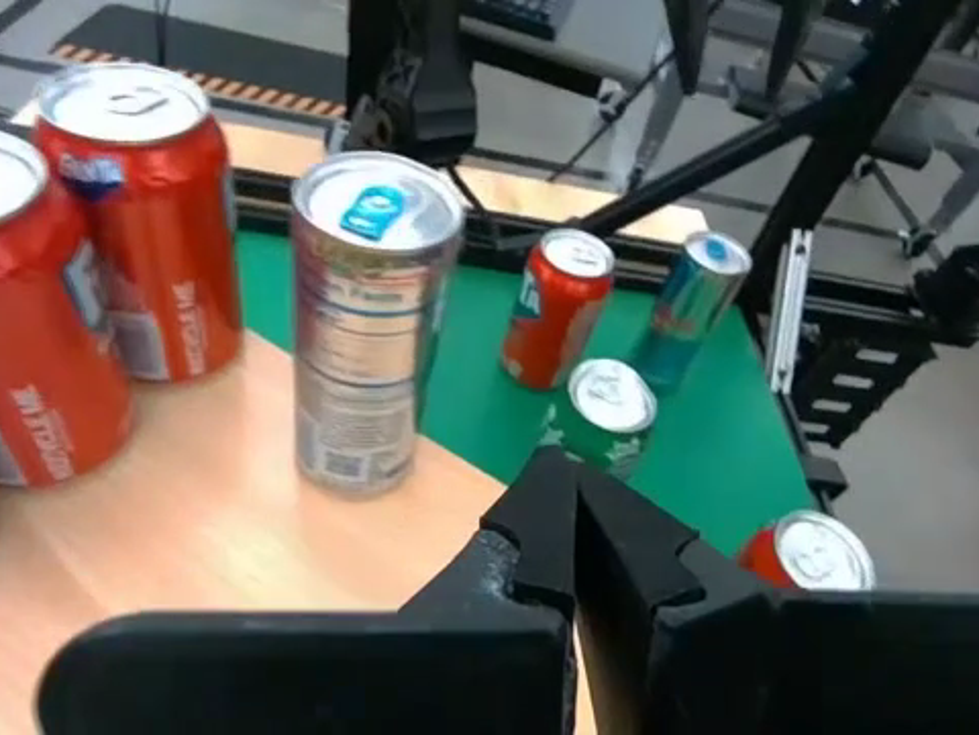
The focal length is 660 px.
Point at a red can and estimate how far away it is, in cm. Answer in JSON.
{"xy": [565, 286], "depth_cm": 47.1}
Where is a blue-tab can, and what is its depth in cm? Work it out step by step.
Location: (710, 268)
Endpoints: (659, 296), (713, 325)
Size in the image = √((713 − 659)² + (325 − 296)²) = 61 px
Actual size ≈ 4.8 cm
Distance = focal length × actual size ÷ size in the image = 660 × 4.8 ÷ 61 = 51.9 cm
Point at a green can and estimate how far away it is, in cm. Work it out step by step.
Location: (602, 411)
Endpoints: (560, 393), (647, 432)
Size in the image = √((647 − 560)² + (432 − 393)²) = 95 px
Actual size ≈ 5.5 cm
Distance = focal length × actual size ÷ size in the image = 660 × 5.5 ÷ 95 = 38.2 cm
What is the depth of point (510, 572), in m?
0.066
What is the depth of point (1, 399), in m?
0.211
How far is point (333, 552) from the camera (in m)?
0.266
